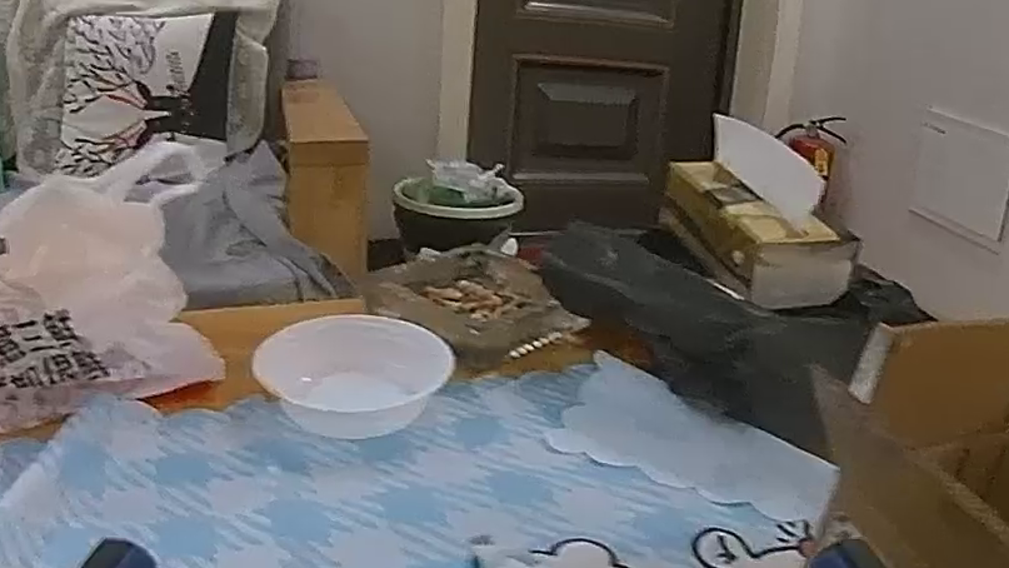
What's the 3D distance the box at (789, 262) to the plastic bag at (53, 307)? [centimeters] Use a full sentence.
The 3D distance between the box at (789, 262) and the plastic bag at (53, 307) comes to 51.1 centimeters.
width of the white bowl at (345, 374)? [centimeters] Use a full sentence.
The white bowl at (345, 374) measures 13.6 centimeters across.
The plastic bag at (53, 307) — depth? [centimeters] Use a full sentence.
The plastic bag at (53, 307) is at a depth of 43.0 centimeters.
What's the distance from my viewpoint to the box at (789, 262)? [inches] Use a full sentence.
The distance from the camera to the box at (789, 262) is 21.1 inches.
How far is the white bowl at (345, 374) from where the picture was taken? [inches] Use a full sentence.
The estimated depth of the white bowl at (345, 374) from the camera is 22.5 inches.
